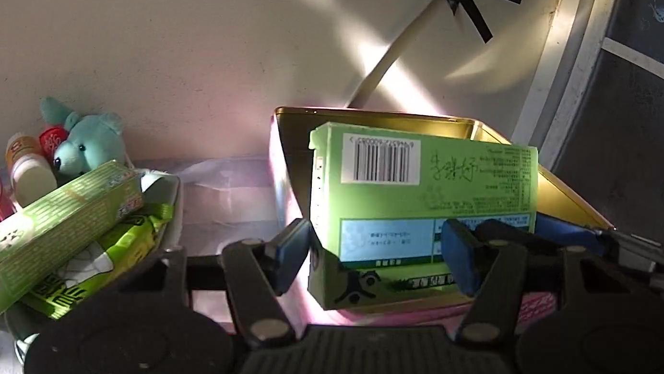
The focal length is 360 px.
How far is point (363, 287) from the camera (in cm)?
13.6
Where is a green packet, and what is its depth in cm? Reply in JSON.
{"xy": [129, 240], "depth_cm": 19.9}
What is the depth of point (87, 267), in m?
0.166
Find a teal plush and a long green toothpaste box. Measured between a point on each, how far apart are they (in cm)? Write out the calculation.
Teal plush: at (94, 142), depth ≈ 27.4 cm
Long green toothpaste box: at (385, 190), depth ≈ 14.2 cm
Difference in the image plane ≈ 28.0 cm
Depth difference = 27.4 − 14.2 = 13.2 cm
Straight-line distance = √(difference in the image plane² + depth difference²) = √(28.0² + 13.2²) = 31.0 cm
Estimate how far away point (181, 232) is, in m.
0.281
